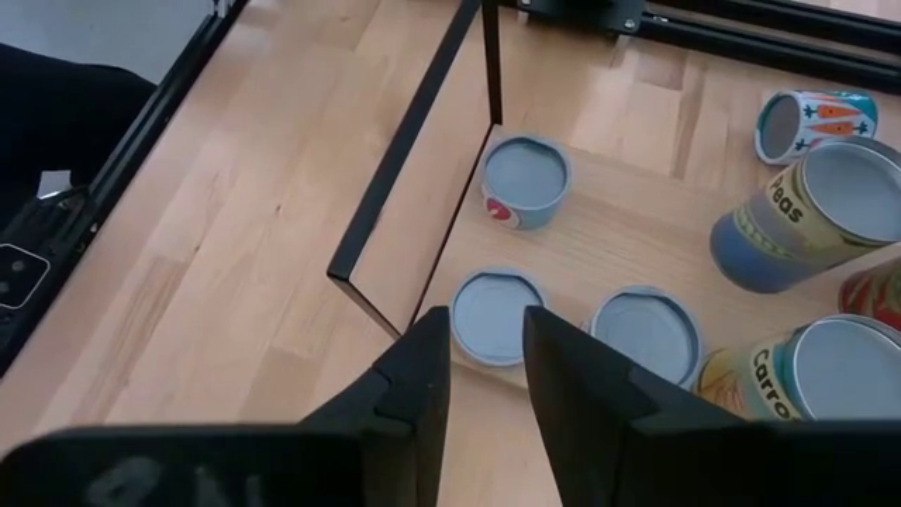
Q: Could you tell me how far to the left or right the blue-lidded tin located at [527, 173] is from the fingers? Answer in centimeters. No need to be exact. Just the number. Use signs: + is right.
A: 5
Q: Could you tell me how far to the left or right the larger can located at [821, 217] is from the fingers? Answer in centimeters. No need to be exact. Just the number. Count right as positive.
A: 19
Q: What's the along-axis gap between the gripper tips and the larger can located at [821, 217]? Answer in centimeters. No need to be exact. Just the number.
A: 13
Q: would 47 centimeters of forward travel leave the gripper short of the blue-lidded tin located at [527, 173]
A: no
